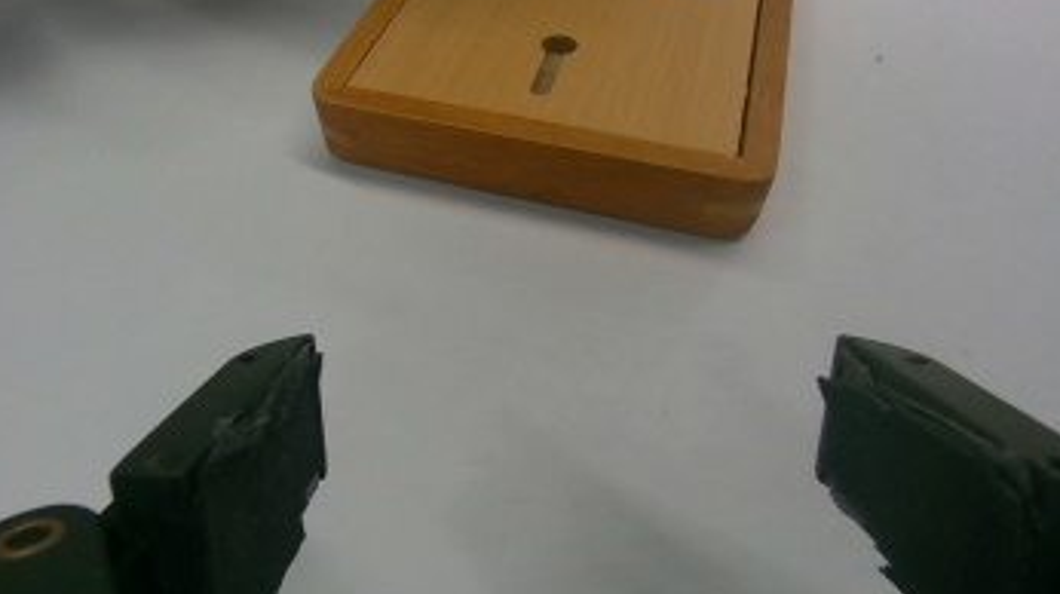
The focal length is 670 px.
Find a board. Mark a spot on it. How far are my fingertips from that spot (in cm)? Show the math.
Where the fingertips would meet: pixel (566, 375), depth ≈ 11.2 cm
Board: pixel (479, 53), depth ≈ 18.6 cm
Ahead = object depth - fingertip depth = 18.6 - 11.2 = 7.4 cm
Right of the fingertips ≈ -1.8 cm
Down from the fingertips ≈ -8.5 cm
Distance = √(ahead² + right² + down²) = √(7.4² + (-1.8)² + (-8.5)²) = 11.4 cm
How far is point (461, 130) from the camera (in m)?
0.168
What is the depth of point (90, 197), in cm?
18.4
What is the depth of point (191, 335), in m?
0.159
